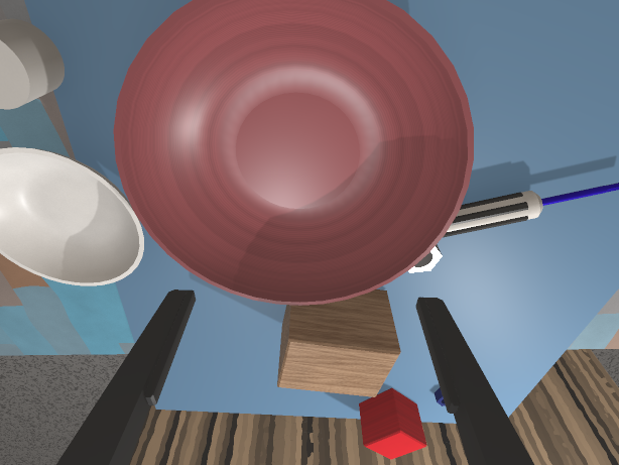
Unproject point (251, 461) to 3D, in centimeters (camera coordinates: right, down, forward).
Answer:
(-8.8, 34.9, 54.4)

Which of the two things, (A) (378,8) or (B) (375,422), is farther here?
(B) (375,422)

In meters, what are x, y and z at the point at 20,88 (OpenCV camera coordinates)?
(-0.134, -0.067, 0.169)

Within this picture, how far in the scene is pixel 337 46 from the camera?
0.172 m

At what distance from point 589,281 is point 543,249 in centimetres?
5.9

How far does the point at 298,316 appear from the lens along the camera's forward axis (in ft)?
0.815

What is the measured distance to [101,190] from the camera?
230 mm

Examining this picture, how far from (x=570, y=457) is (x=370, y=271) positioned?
56.5cm

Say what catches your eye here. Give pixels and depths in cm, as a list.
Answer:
- block (339,345): 23.5 cm
- cube (391,425): 34.6 cm
- bowl (293,143): 21.1 cm
- screwdriver (512,209): 22.1 cm
- cap (21,64): 16.3 cm

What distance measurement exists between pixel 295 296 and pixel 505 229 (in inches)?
6.07

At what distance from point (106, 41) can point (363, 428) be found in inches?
15.12

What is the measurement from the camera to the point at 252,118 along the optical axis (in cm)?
20.2

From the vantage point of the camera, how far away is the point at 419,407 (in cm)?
39.6

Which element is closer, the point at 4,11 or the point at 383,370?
the point at 4,11

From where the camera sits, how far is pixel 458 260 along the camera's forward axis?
0.269 meters

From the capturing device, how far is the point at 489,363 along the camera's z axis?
347 millimetres

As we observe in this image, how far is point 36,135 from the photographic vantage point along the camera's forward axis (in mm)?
214
